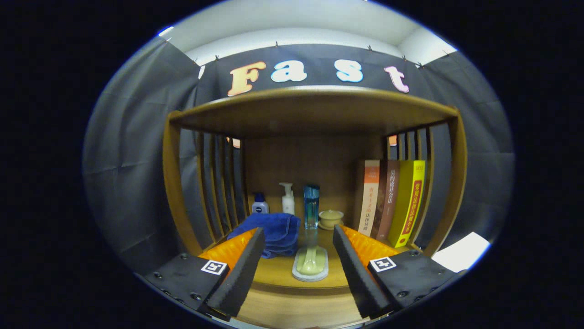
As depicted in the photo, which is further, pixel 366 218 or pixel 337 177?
pixel 337 177

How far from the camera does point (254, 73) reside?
804 mm

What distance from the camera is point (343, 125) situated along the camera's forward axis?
38.6 cm

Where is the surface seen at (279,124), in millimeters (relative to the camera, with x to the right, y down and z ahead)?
(-44, -138, 377)

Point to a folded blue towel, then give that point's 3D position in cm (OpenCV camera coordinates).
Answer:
(273, 230), at (-6.1, 18.6, 36.9)

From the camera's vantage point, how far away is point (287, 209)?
52.4 cm

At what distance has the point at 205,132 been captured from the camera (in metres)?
0.34

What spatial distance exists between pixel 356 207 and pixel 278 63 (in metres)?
1.12

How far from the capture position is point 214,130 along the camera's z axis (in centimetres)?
36.7

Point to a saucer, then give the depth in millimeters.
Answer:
(325, 228), 481 millimeters

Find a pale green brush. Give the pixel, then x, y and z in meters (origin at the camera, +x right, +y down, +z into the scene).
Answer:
(310, 264), at (0.029, 0.222, 0.251)

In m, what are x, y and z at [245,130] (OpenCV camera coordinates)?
(-0.155, -0.137, 0.418)

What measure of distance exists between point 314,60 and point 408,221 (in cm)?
116.0

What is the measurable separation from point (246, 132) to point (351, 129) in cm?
33.1

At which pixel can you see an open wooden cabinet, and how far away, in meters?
(315, 107), 0.256 meters

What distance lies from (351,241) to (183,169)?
1.06 metres

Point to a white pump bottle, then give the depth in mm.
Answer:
[288,198], 527 mm

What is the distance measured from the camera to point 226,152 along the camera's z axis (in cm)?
45.9

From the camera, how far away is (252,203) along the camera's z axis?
0.59 m

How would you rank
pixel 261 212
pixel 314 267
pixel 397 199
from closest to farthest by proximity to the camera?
1. pixel 314 267
2. pixel 397 199
3. pixel 261 212

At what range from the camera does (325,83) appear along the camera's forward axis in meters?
0.76

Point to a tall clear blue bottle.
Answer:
[312, 206]

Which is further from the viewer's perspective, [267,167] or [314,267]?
[267,167]
